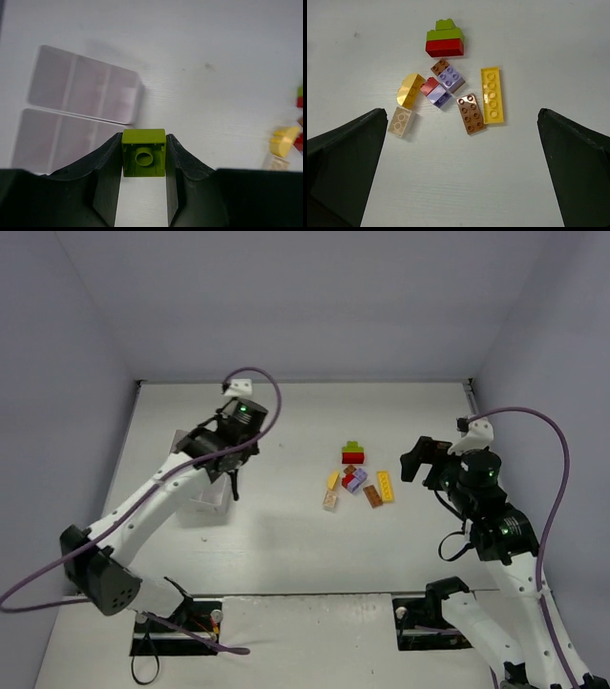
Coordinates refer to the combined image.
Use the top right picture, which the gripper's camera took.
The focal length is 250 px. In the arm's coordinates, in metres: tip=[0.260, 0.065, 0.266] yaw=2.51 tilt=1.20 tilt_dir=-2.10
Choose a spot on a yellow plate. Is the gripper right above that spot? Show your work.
Yellow plate: at (492, 94)
Where the gripper would land: (505, 146)
Offset right in the picture ~ -0.015 m
Offset up in the picture ~ 0.083 m
Picture right, in the arm's axes = (cos(yaw), sin(yaw)) = (cos(2.51), sin(2.51)) = (-0.807, 0.590)
Picture up, in the arm's axes = (-sin(yaw), cos(yaw)) = (-0.590, -0.807)
Move = offset right * picture right + offset up * picture up = -0.015 * (-0.807, 0.590) + 0.083 * (-0.590, -0.807) = (-0.037, -0.076) m
Goal = tip + move = (0.260, 0.065) + (-0.037, -0.076) = (0.223, -0.011) m
Distance to move = sqrt((-0.037)**2 + (-0.076)**2) = 0.085 m
Lined up (within 0.02 m)? 0.085 >= 0.02, so no
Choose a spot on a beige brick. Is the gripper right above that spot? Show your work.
Beige brick: at (401, 120)
Where the gripper would land: (505, 146)
Offset right in the picture ~ -0.171 m
Offset up in the picture ~ 0.044 m
Picture right, in the arm's axes = (cos(yaw), sin(yaw)) = (cos(2.51), sin(2.51)) = (-0.807, 0.590)
Picture up, in the arm's axes = (-sin(yaw), cos(yaw)) = (-0.590, -0.807)
Move = offset right * picture right + offset up * picture up = -0.171 * (-0.807, 0.590) + 0.044 * (-0.590, -0.807) = (0.112, -0.136) m
Goal = tip + move = (0.260, 0.065) + (0.112, -0.136) = (0.372, -0.071) m
Distance to move = sqrt(0.112**2 + (-0.136)**2) = 0.176 m
Lined up (within 0.02 m)? 0.176 >= 0.02, so no
